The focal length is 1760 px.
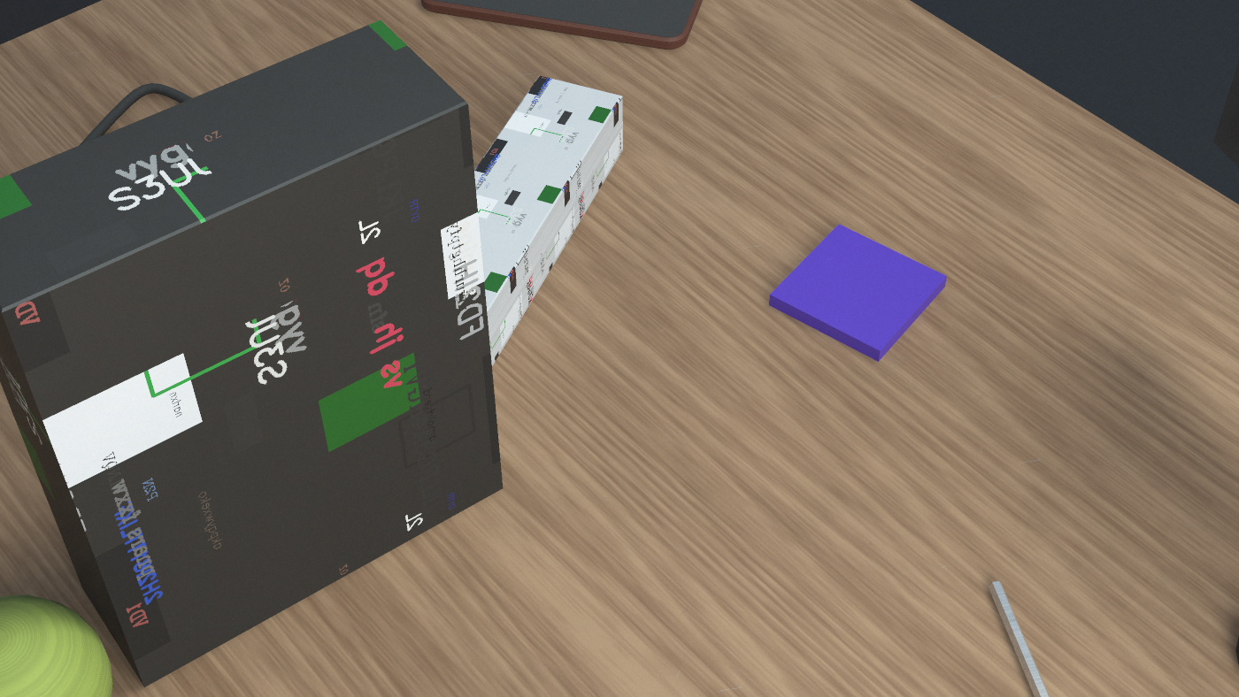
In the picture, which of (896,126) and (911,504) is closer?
(911,504)

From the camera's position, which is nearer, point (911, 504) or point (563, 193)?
point (911, 504)

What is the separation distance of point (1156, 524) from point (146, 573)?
16.19 inches

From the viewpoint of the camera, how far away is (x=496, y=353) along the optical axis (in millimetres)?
807

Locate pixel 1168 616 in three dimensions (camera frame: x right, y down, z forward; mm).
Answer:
(222, 108, 711)

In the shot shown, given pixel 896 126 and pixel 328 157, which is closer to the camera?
pixel 328 157

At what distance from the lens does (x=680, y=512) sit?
0.749m

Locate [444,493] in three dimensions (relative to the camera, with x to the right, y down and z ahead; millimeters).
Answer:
(-73, 60, 734)

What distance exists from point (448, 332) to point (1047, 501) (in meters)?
0.270

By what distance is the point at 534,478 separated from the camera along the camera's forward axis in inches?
30.00

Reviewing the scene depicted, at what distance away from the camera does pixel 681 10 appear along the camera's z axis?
38.44 inches

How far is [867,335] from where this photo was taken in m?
0.808

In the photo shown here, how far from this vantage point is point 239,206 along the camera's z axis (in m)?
0.568

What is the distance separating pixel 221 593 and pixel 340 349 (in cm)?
11.7

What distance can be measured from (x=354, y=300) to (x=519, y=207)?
0.685ft

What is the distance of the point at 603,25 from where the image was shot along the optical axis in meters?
0.968

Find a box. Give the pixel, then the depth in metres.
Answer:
(251, 340), 0.609 metres

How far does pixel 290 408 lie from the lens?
0.643 m
